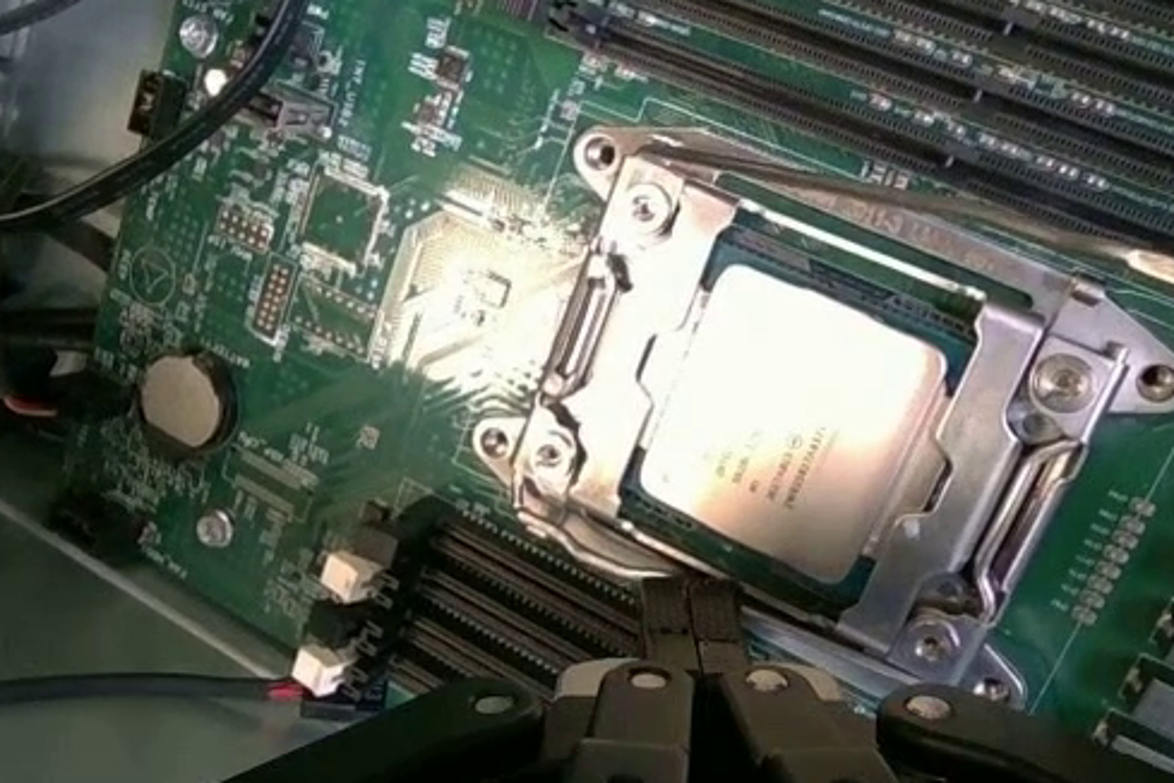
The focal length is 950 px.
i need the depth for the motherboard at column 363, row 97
0.176 metres.
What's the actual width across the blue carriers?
Not in view.
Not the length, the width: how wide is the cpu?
0.038 metres.
